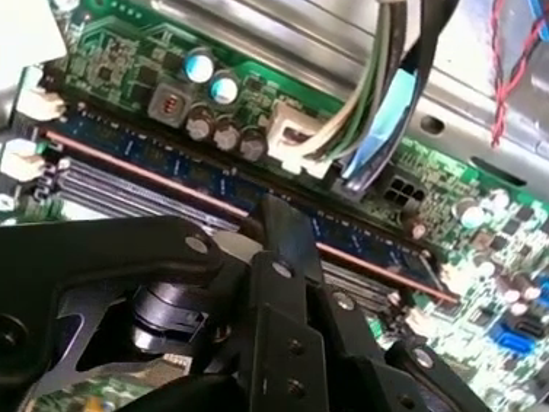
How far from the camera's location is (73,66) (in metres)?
0.18

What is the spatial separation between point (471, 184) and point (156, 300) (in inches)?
5.56

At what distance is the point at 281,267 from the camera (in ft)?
0.41

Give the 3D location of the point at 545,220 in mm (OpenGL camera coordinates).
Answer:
(101, -6, -218)

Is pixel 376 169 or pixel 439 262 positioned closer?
pixel 376 169

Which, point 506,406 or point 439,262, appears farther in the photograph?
point 506,406

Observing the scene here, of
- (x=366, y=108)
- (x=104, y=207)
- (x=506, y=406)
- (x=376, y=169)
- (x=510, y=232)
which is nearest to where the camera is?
(x=366, y=108)

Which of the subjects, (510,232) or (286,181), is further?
(510,232)

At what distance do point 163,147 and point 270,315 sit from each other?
0.315ft

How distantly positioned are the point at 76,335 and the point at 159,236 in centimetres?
2.5

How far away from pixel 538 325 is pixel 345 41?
0.443 ft

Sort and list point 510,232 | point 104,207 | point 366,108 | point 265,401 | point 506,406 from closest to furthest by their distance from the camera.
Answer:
1. point 265,401
2. point 366,108
3. point 104,207
4. point 510,232
5. point 506,406

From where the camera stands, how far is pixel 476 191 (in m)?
0.21

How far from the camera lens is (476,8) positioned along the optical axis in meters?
0.20

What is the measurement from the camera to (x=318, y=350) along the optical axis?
0.09m

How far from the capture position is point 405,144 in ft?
0.66

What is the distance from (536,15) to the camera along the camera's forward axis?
0.545ft

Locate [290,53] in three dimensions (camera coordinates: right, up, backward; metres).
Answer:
(0.005, 0.050, -0.193)

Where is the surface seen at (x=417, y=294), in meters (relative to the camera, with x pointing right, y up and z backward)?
(0.053, -0.033, -0.216)

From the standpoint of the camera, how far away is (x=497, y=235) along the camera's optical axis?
21.8cm

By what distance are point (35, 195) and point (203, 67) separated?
68 millimetres

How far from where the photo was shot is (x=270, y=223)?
0.14 meters

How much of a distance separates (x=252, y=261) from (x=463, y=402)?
0.164 ft
